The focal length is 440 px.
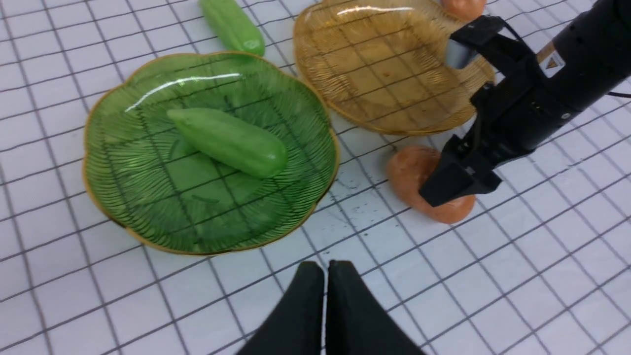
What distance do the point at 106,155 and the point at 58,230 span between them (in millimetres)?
84

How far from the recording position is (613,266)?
0.470 meters

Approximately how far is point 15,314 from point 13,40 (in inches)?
13.35

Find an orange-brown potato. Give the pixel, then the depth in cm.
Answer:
[411,170], 44.3 cm

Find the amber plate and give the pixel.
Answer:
[384,74]

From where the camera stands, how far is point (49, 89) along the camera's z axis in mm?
501

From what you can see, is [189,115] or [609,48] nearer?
[609,48]

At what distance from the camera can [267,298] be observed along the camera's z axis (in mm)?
409

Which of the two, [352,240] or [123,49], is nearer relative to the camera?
[352,240]

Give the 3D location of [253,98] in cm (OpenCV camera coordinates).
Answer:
(-7.6, -9.9, 52.4)

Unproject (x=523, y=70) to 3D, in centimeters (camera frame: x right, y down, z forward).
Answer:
(16.1, -8.9, 35.0)

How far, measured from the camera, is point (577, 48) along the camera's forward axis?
0.332 m

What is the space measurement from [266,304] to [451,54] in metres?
0.271

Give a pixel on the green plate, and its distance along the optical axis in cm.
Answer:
[148,206], 44.0 cm

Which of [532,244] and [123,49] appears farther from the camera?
[123,49]

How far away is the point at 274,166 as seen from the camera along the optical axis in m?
0.443

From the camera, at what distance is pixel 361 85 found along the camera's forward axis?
1.847ft

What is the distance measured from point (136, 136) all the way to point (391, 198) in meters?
0.281

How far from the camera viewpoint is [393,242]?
1.490 feet

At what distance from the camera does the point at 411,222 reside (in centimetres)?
46.9
